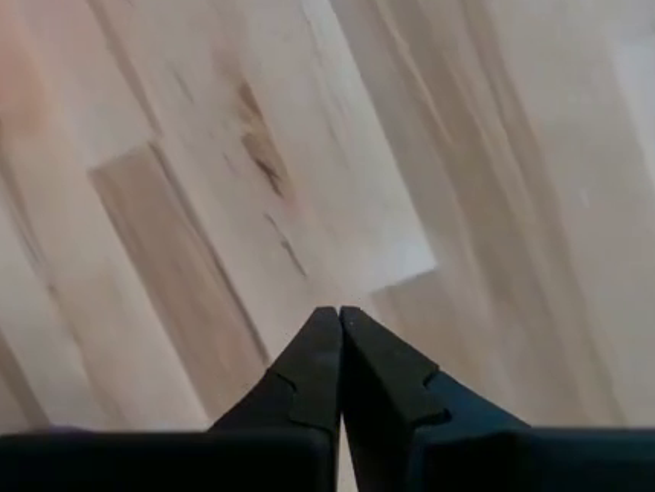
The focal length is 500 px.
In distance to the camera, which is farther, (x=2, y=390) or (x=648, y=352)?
(x=2, y=390)

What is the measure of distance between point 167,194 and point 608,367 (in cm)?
20.9

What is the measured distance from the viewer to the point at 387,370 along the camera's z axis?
0.246 feet

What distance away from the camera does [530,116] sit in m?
0.201

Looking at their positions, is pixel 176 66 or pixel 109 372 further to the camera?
pixel 109 372

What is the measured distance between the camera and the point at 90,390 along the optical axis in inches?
9.84

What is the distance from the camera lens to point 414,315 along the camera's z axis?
0.224 meters

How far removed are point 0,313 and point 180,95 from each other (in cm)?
15.0

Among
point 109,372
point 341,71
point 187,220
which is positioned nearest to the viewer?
point 341,71

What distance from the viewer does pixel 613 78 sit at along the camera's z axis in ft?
0.641

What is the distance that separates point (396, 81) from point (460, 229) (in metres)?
0.067

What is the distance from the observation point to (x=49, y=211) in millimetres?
230

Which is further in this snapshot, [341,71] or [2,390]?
[2,390]

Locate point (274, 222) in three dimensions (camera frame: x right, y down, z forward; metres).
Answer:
(-0.024, -0.011, 0.221)

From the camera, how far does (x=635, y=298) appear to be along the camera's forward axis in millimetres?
213

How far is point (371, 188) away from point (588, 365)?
0.399ft

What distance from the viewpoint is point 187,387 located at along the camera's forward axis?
24.4 cm

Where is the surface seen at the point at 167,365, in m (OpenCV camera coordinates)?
(-0.081, 0.060, 0.242)

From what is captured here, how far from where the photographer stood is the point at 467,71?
200 millimetres

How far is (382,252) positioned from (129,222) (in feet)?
0.390

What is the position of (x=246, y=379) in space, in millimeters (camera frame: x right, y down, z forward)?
(-40, 65, 239)

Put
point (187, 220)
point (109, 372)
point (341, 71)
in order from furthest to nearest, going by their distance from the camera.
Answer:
point (109, 372), point (187, 220), point (341, 71)

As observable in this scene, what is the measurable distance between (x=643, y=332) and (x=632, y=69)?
0.107 metres
